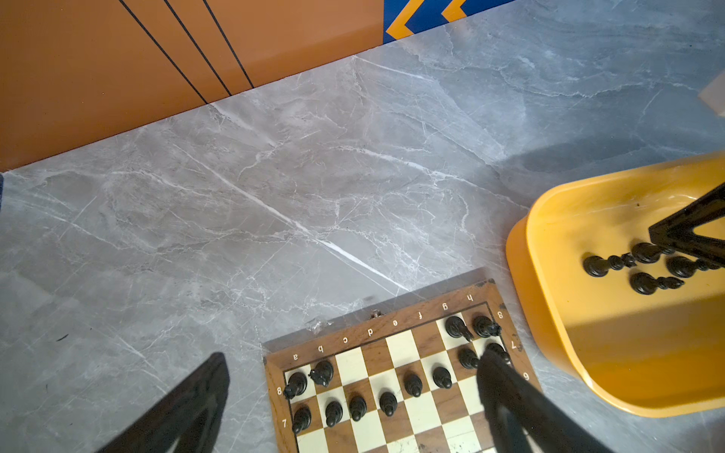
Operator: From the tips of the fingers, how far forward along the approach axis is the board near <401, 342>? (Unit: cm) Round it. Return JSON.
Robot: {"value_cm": 11}
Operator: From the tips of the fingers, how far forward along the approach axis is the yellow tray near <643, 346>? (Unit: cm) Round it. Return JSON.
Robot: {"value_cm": 10}
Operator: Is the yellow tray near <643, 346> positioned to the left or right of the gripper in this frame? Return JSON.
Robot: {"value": "right"}
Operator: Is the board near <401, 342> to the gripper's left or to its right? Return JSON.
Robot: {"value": "right"}
